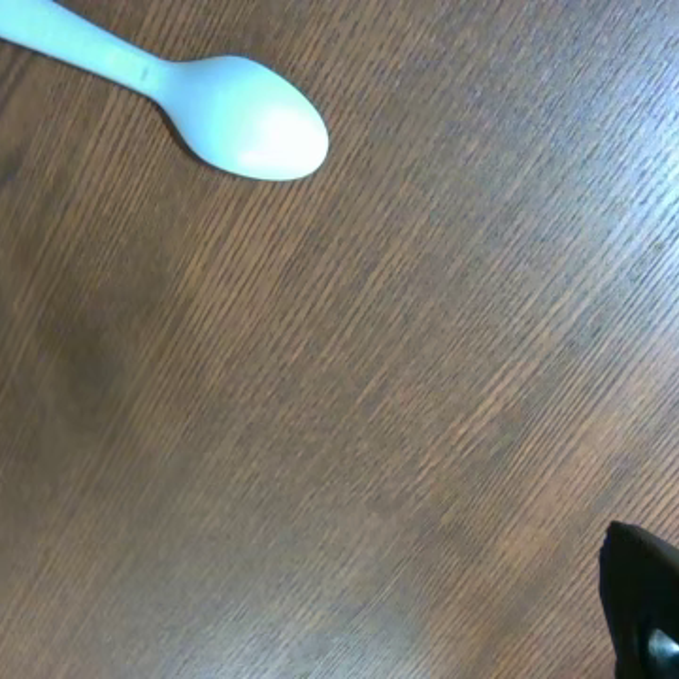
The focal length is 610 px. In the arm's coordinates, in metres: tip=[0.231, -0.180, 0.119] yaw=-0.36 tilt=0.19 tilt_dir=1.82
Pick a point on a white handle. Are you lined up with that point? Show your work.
White handle: at (100, 49)
Going straight down, the gripper lands at: (315, 339)
Error right in the picture ≈ -0.070 m
Error up in the picture ≈ 0.094 m
Picture right, in the arm's axes = (cos(yaw), sin(yaw)) = (cos(-0.36), sin(-0.36)) = (0.936, -0.352)
Picture up, in the arm's axes = (-sin(yaw), cos(yaw)) = (0.352, 0.936)
Move = error right × picture right + error up × picture up = -0.070 × (0.936, -0.352) + 0.094 × (0.352, 0.936) = (-0.032, 0.113) m
New position = tip + move = (0.231, -0.180) + (-0.032, 0.113) = (0.199, -0.067) m
Distance to move = √((-0.032)² + 0.113²) = 0.117 m
Lined up (within 0.02 m)? 0.117 ≥ 0.02, so no
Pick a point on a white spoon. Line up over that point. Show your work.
White spoon: at (248, 121)
Going straight down, the gripper lands at: (315, 339)
Error right in the picture ≈ -0.022 m
Error up in the picture ≈ 0.073 m
Picture right, in the arm's axes = (cos(yaw), sin(yaw)) = (cos(-0.36), sin(-0.36)) = (0.936, -0.352)
Picture up, in the arm's axes = (-sin(yaw), cos(yaw)) = (0.352, 0.936)
Move = error right × picture right + error up × picture up = -0.022 × (0.936, -0.352) + 0.073 × (0.352, 0.936) = (0.005, 0.076) m
New position = tip + move = (0.231, -0.180) + (0.005, 0.076) = (0.236, -0.104) m
Distance to move = √(0.005² + 0.076²) = 0.076 m
Lined up before moving (within 0.02 m)? 0.076 ≥ 0.02, so no
